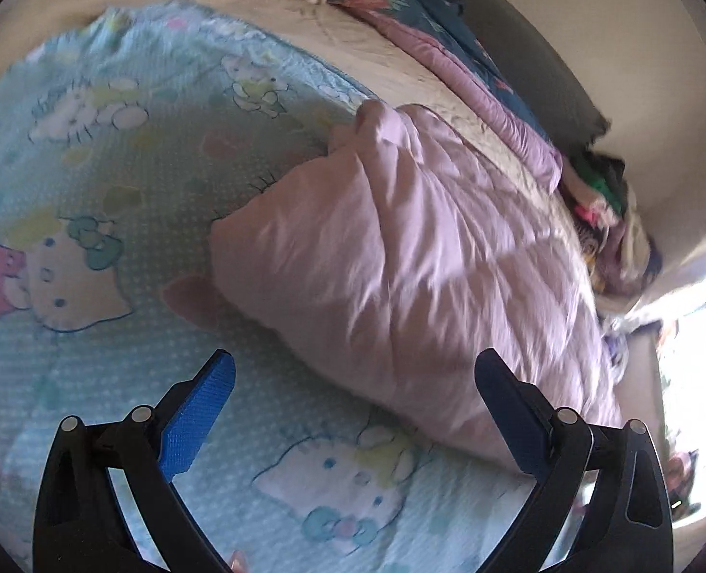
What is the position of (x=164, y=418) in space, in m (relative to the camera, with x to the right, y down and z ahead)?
(-0.051, 0.036, 0.062)

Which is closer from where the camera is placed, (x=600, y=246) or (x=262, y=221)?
(x=262, y=221)

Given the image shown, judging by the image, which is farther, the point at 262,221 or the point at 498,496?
the point at 498,496

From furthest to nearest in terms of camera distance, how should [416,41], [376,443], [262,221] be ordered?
[416,41] > [376,443] > [262,221]

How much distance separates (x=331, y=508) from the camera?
0.140m

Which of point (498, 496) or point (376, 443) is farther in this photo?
point (498, 496)

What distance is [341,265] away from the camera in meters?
0.103

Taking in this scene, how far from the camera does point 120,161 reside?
14.5cm

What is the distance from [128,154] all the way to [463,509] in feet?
1.257

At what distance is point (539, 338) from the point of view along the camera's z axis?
0.146 metres

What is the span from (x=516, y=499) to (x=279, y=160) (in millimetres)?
421

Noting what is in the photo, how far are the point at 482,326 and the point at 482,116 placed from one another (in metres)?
1.053

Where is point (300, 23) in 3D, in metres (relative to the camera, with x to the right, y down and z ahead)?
(-0.114, -0.557, 0.435)

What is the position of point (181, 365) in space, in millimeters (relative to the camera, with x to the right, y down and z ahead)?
(-88, 41, 129)

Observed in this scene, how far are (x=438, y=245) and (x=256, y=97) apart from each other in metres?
0.251

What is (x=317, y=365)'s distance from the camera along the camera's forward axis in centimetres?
12.4

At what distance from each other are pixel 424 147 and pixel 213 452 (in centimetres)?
24.1

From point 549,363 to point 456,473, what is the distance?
12.3 centimetres

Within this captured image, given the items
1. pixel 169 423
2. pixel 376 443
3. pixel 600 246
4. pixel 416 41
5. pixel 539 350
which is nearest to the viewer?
pixel 169 423

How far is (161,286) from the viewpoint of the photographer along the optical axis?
5.41 inches

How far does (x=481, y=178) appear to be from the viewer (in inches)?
9.61

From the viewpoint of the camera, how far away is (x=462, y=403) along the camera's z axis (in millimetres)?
123

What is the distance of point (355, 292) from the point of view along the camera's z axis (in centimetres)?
10.5
